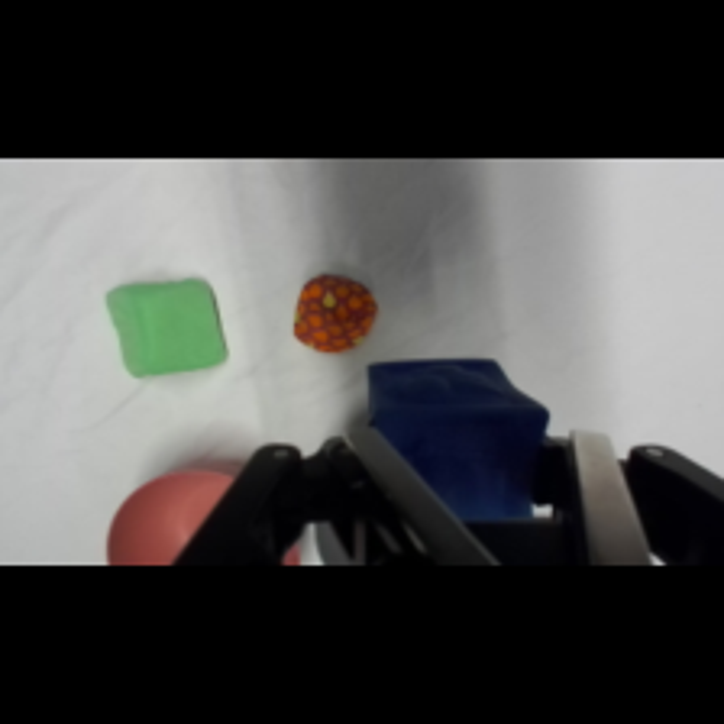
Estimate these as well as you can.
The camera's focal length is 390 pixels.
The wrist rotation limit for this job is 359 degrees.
### Find the distance between the spot at (14,214) and the camera. In millimetres, please. Tell me briefly.
The depth is 354 millimeters.

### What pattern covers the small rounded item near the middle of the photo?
It is covered in orange spots on a darker reddish background.

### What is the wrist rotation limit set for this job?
359 degrees

### nearer the camera? the spot at (489,463) or the spot at (8,534)
Tell me briefly.
The spot at (489,463) is the nearer one.

### What is the distance between the camera and the spot at (218,483)? In millimetres, please. Tell me briefly.
Estimated at 392 millimeters.

### Checking: how far is the blue cube at (457,434) from my camera right now? In millimetres, please. Tell me briefly.
I'd say 124 millimeters.

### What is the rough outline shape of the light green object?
Roughly square

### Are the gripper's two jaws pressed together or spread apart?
Spread apart

